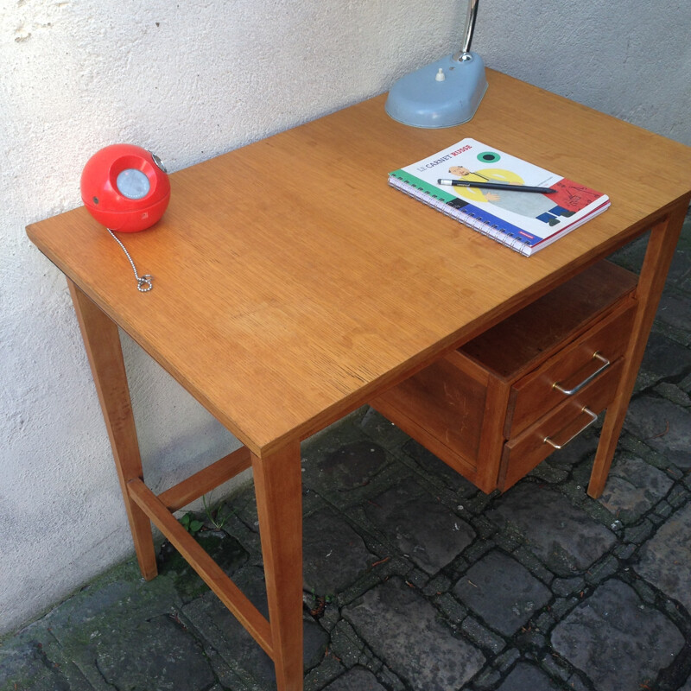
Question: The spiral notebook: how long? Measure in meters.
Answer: 0.24

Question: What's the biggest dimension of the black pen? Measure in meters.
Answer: 0.14

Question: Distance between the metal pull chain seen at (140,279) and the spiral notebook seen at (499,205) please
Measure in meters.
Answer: 0.42

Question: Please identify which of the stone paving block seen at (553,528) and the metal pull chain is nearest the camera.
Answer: metal pull chain

